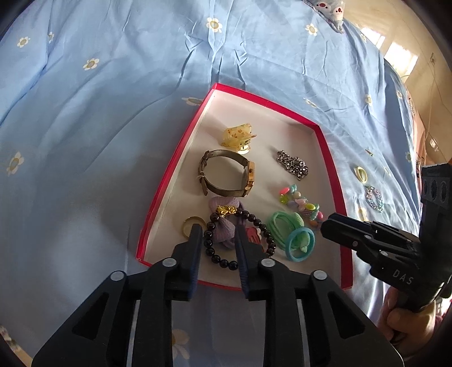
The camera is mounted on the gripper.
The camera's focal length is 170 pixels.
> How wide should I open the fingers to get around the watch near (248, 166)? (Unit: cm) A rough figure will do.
Around 6 cm across.
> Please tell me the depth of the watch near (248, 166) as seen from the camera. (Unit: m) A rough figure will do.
About 0.18 m from the camera.
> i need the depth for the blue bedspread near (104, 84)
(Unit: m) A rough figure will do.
That's 0.25 m.
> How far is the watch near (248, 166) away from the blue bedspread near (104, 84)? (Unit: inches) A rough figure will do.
The distance is about 13 in.
